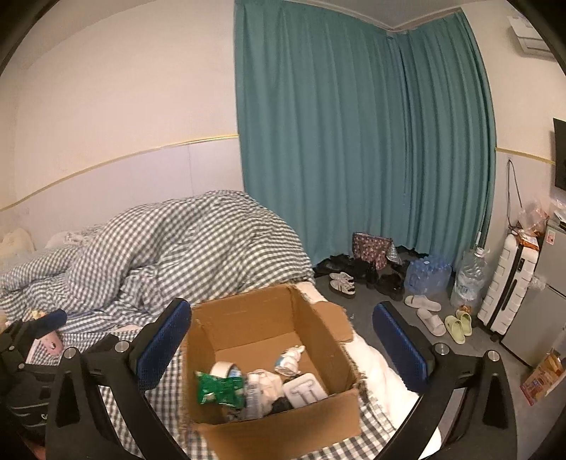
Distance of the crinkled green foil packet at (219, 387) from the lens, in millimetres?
Depth: 276 millimetres.
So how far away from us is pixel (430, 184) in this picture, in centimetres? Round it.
Pixel (430, 184) sits about 167 centimetres away.
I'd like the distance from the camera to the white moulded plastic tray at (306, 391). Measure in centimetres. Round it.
Maybe 32 centimetres.
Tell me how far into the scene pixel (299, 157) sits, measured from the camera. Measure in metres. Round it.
Maybe 1.49 metres.
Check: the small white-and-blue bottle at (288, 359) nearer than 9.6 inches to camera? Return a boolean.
False
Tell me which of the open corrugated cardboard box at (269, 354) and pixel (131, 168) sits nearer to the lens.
The nearer one is the open corrugated cardboard box at (269, 354).
